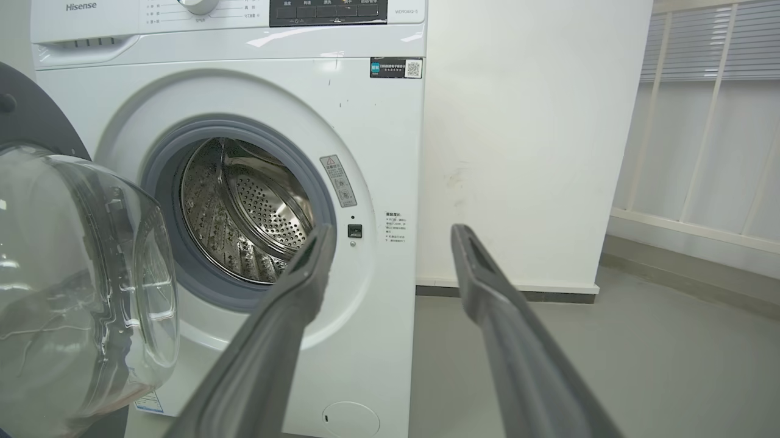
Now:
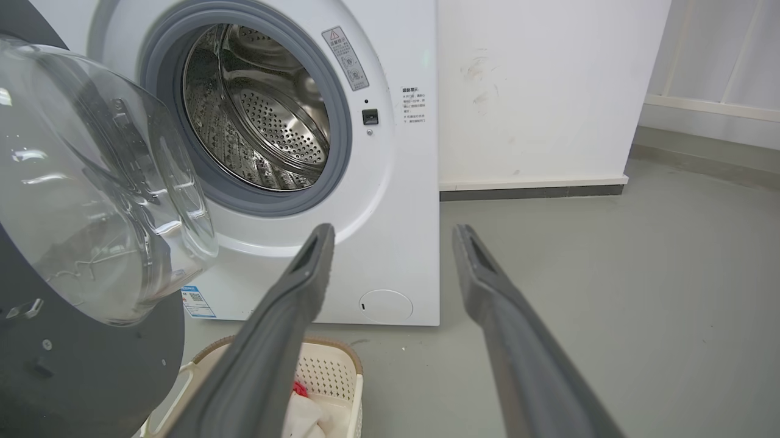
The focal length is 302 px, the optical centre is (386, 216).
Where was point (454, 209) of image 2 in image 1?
[431, 305]
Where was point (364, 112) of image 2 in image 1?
[350, 226]
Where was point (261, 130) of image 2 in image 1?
[250, 212]
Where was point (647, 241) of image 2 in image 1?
[620, 356]
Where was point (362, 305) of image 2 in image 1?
[325, 417]
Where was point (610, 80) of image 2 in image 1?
[577, 199]
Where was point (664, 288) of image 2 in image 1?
[639, 411]
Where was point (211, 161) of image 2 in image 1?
[194, 248]
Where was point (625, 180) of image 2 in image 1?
[596, 290]
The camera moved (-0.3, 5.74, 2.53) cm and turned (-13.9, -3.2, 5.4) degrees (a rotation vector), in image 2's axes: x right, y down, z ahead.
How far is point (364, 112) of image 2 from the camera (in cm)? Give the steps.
Match in image 1: (350, 226)
Lens distortion: small
Without the rotation = (350, 226) rotated by (13.9, 3.2, -5.4) degrees = (364, 155)
Parallax in y = 155 − 112 = 43 px
Pixels from centre = 155 − 216 = -61 px
Depth = (focal length × move down − pixels from centre × move ahead) ÷ parallax = (302 × 5.74 − (-61) × 2.53) ÷ 43 = (1733.48 − (-154.33)) ÷ 43 = 1887.81 ÷ 43 = 43.9 cm
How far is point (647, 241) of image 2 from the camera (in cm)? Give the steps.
Match in image 1: (620, 356)
Lens distortion: too large to triangulate
Depth ≈ 86.0 cm
